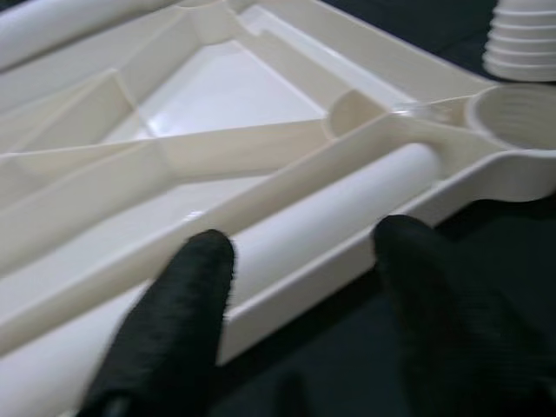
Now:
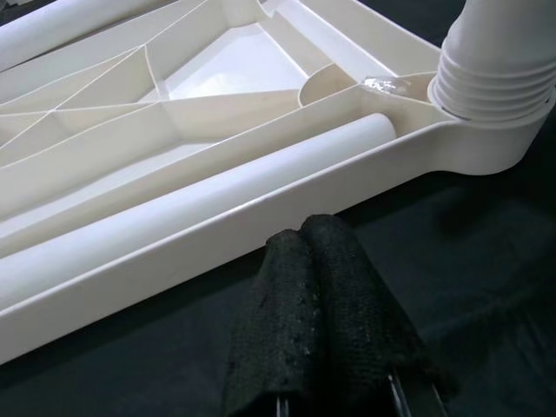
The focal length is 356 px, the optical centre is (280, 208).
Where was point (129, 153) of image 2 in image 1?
[118, 201]
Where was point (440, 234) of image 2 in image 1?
[505, 272]
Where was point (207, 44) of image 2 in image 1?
[182, 66]
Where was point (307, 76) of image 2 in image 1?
[309, 99]
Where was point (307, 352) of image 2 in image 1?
on the gripper
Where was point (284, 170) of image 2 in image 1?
[338, 219]
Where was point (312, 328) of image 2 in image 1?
on the gripper
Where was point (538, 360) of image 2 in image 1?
out of view
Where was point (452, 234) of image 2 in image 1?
[518, 270]
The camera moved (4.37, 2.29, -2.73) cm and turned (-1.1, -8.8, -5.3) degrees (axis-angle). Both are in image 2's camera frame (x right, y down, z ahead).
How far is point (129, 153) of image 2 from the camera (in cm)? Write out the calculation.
Match in image 1: (118, 201)
Lens distortion: small
Corrected for the turn = (118, 201) rotated by (1.1, 8.8, 5.3) degrees = (182, 183)
Disparity in x = 182 − 129 = 53 px
Pixels from centre = 182 − 280 = -98 px
Depth = (focal length × move right − pixels from centre × move ahead) ÷ disparity = (356 × 4.37 − (-98) × (-2.73)) ÷ 53 = (1555.72 − 267.54) ÷ 53 = 1288.18 ÷ 53 = 24.3 cm
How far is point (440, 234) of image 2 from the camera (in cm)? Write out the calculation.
Match in image 1: (505, 272)
Lens distortion: small
Corrected for the turn = (505, 272) rotated by (1.1, 8.8, 5.3) degrees = (581, 298)
Disparity in x = 581 − 440 = 141 px
Pixels from centre = 581 − 280 = 301 px
Depth = (focal length × move right − pixels from centre × move ahead) ÷ disparity = (356 × 4.37 − 301 × (-2.73)) ÷ 141 = (1555.72 − (-821.73)) ÷ 141 = 2377.45 ÷ 141 = 16.9 cm
